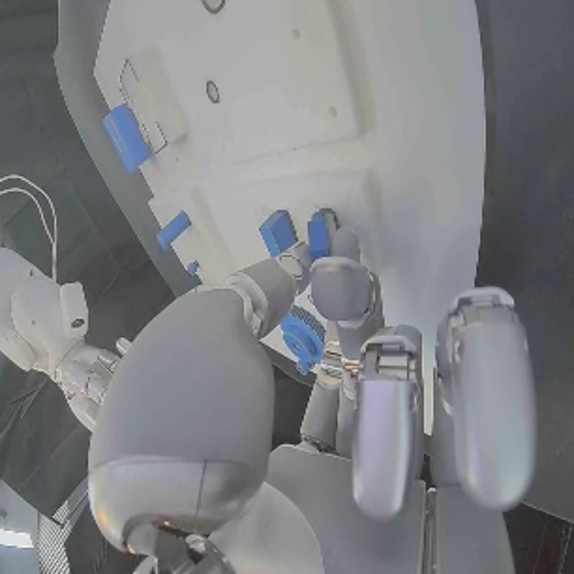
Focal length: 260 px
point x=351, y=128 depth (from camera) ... 3.9 inches
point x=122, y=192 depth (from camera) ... 18.8 inches
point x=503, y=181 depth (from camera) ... 2.9 inches
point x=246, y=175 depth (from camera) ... 6.8 inches
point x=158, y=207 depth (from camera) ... 12.2 inches
